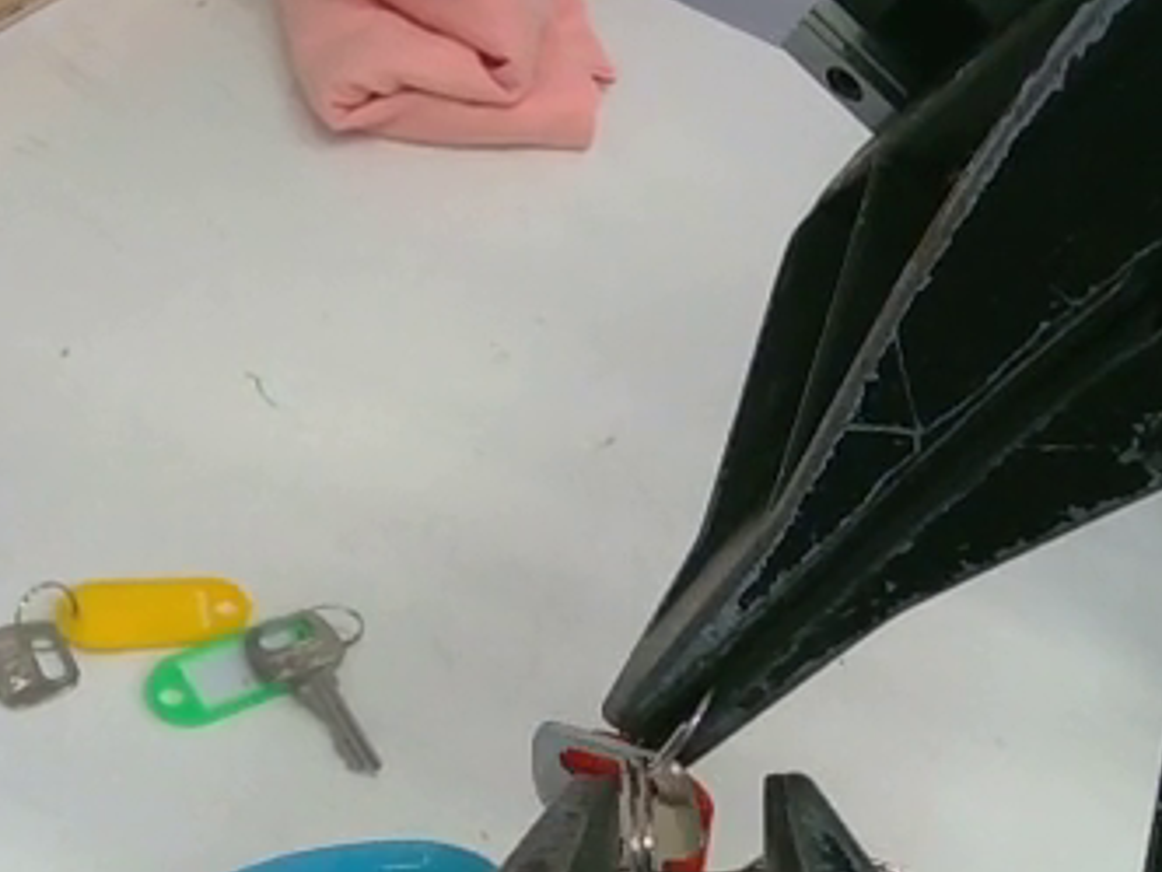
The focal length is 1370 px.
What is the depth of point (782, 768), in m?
0.387
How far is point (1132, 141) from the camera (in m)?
0.117
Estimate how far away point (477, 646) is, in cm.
38.4
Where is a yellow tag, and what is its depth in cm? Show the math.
Location: (99, 611)
Opposite edges: (57, 614), (250, 614)
Size in pixels = 250 - 57 = 193 px
Actual size: about 4.8 cm
Distance = focal length * actual size / size in pixels = 1370 * 4.8 / 193 = 34.1 cm
